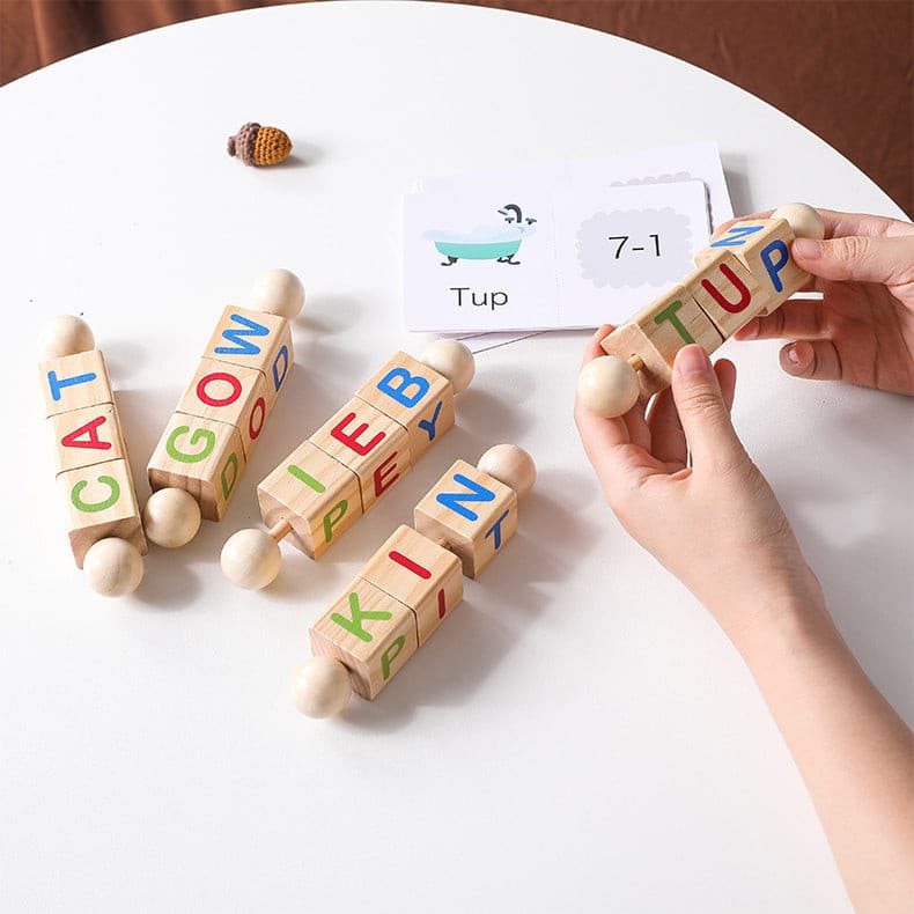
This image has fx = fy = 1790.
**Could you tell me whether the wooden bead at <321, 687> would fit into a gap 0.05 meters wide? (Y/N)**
Y

